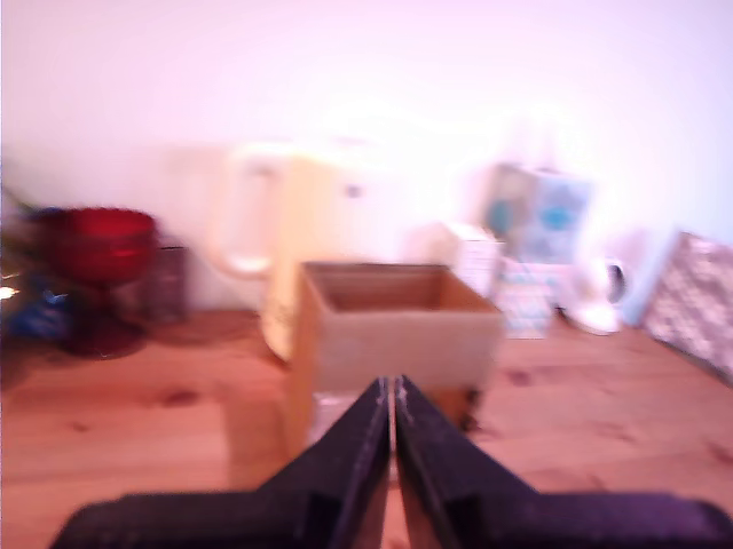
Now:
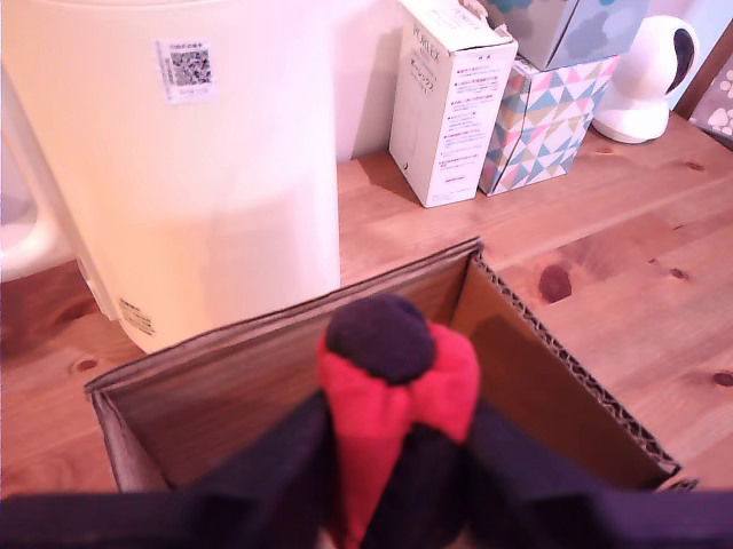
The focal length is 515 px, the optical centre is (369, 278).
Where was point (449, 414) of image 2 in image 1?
moved
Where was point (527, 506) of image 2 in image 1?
on the gripper
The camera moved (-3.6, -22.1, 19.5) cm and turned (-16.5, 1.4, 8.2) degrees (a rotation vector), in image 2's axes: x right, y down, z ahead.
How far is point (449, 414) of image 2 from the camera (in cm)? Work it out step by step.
In image 1: it moved, so can't triangulate
Depth by eye ≈ 9.3 cm
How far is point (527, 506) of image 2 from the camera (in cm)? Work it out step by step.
In image 1: it moves with the camera, so can't triangulate
Depth by eye ≈ 7.2 cm
